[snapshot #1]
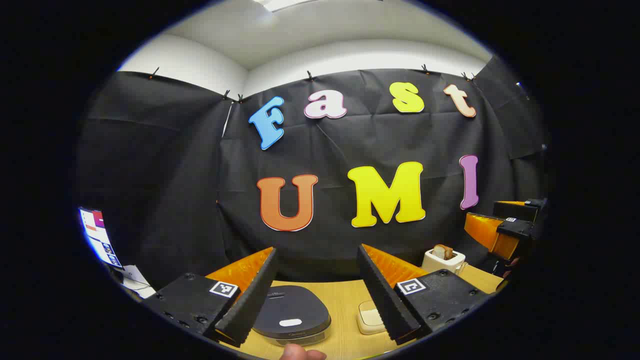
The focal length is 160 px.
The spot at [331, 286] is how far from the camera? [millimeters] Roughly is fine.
567 millimeters
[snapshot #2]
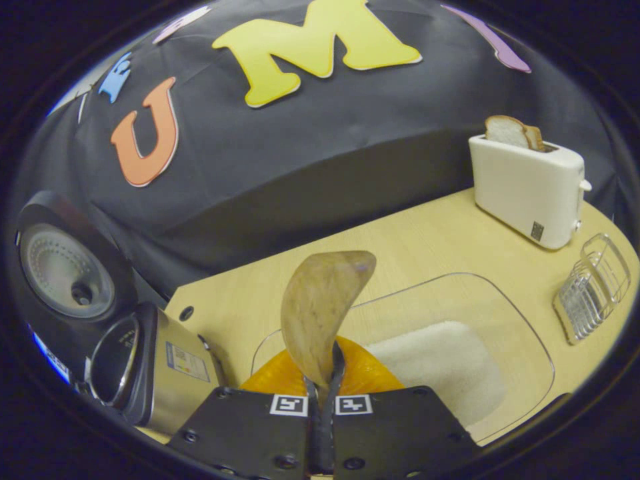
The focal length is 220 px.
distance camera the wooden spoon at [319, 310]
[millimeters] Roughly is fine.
87 millimeters
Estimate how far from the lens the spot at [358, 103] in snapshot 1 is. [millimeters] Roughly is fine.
675 millimeters
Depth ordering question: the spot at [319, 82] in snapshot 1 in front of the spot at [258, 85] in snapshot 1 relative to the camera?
yes
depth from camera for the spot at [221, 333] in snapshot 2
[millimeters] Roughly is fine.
353 millimeters
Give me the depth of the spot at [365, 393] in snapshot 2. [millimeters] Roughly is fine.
70 millimeters
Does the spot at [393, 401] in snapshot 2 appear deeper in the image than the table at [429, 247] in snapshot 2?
no
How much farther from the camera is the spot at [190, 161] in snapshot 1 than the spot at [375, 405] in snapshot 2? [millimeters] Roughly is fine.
584 millimeters
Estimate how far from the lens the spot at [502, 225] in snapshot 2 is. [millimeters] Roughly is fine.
300 millimeters
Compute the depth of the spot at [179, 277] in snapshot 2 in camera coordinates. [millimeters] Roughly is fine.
701 millimeters
